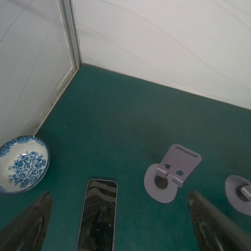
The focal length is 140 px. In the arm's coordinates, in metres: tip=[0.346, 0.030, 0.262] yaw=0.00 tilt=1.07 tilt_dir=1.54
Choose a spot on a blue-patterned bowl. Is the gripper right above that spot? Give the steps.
Blue-patterned bowl: pixel (19, 165)
Going straight down, the gripper lands at: (112, 215)
Offset right in the picture ≈ -0.227 m
Offset up in the picture ≈ 0.097 m
Picture right, in the arm's axes = (cos(yaw), sin(yaw)) = (cos(0.00), sin(0.00)) = (1.000, 0.000)
Picture up, in the arm's axes = (-sin(yaw), cos(yaw)) = (0.000, 1.000)
Move = offset right · picture right + offset up · picture up = -0.227 · (1.000, 0.000) + 0.097 · (0.000, 1.000) = (-0.227, 0.097) m
New position = tip + move = (0.346, 0.030) + (-0.227, 0.097) = (0.119, 0.127) m
Distance to move = √((-0.227)² + 0.097²) = 0.247 m
Lined up (within 0.02 m)? 0.247 ≥ 0.02, so no
